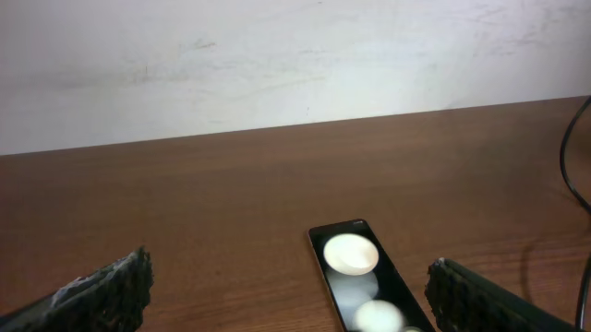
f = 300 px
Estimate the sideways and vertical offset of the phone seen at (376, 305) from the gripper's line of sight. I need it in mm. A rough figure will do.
right: 70, down: 151
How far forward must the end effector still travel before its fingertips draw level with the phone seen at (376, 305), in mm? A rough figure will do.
109
